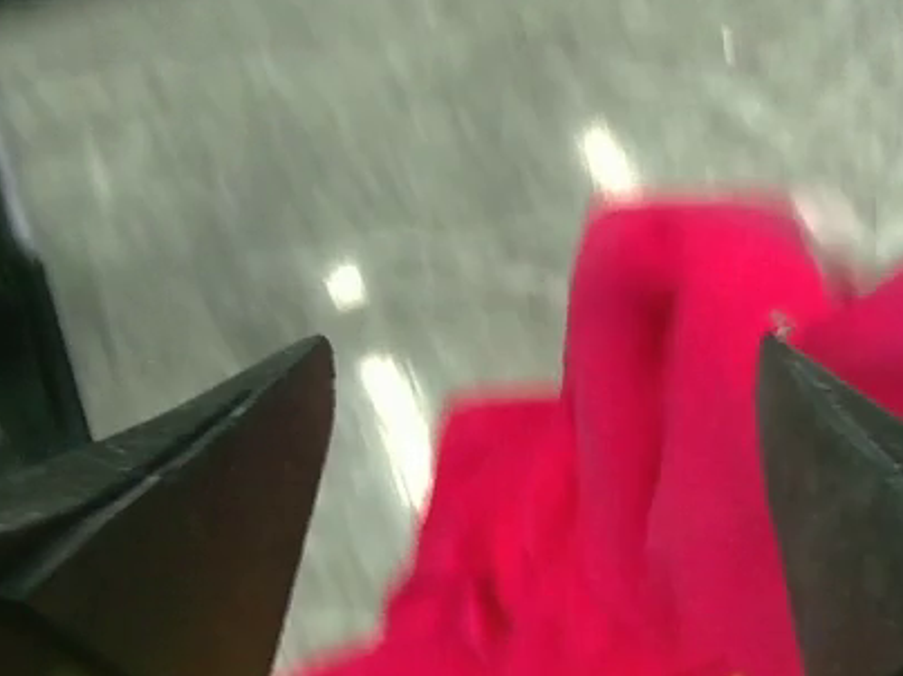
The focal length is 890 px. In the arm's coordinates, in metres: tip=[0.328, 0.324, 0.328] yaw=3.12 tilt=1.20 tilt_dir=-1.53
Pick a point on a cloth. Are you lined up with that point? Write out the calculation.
Cloth: pixel (590, 585)
Going straight down, the gripper lands at: (650, 472)
Error right in the image ~ -0.029 m
Error up in the image ~ -0.047 m
Image right, in the arm's axes = (cos(yaw), sin(yaw)) = (cos(3.12), sin(3.12)) = (-1.000, 0.022)
Image up, in the arm's axes = (-sin(yaw), cos(yaw)) = (-0.022, -1.000)
Move = error right * image right + error up * image up = -0.029 * (-1.000, 0.022) + (-0.047) * (-0.022, -1.000) = (0.030, 0.046) m
Target = tip + move = (0.328, 0.324) + (0.030, 0.046) = (0.358, 0.370) m
Distance to move = sqrt(0.030**2 + 0.046**2) = 0.055 m
Lined up (within 0.02 m)? 0.055 >= 0.02, so no
